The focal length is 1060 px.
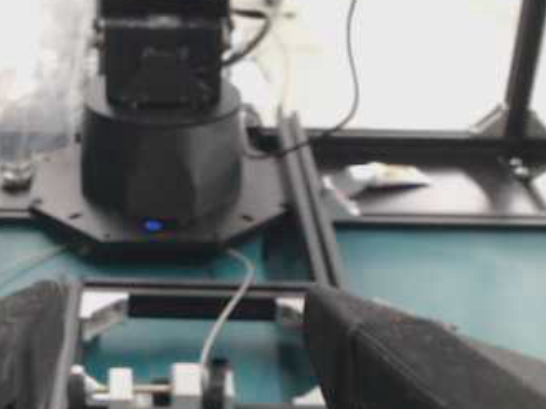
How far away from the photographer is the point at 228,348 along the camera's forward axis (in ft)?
2.188

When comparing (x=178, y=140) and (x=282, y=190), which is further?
(x=282, y=190)

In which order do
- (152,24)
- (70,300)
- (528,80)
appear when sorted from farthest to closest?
(528,80) → (152,24) → (70,300)

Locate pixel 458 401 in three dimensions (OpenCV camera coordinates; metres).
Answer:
(0.018, 0.020, 0.106)

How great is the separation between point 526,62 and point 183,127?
1.305ft

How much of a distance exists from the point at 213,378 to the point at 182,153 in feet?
0.811

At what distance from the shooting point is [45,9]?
94.1 centimetres

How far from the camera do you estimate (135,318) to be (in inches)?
26.13

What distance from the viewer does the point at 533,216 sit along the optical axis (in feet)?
2.826

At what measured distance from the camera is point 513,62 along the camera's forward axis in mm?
1008

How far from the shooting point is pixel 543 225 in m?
0.851

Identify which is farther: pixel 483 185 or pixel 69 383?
pixel 483 185

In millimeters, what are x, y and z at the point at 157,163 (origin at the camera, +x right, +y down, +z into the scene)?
(-82, -29, 751)

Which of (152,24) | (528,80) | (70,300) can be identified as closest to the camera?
(70,300)

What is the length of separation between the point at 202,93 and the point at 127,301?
17.5 cm

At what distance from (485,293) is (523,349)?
7.0 cm

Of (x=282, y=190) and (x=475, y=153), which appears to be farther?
(x=475, y=153)

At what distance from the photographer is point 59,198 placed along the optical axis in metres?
0.793

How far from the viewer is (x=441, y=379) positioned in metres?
0.113

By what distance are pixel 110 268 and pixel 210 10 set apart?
193 mm

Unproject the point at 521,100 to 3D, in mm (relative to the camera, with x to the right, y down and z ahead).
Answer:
(228, -95, 1012)

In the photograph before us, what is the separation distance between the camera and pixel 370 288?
0.754 meters

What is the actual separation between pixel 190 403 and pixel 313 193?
0.321 m
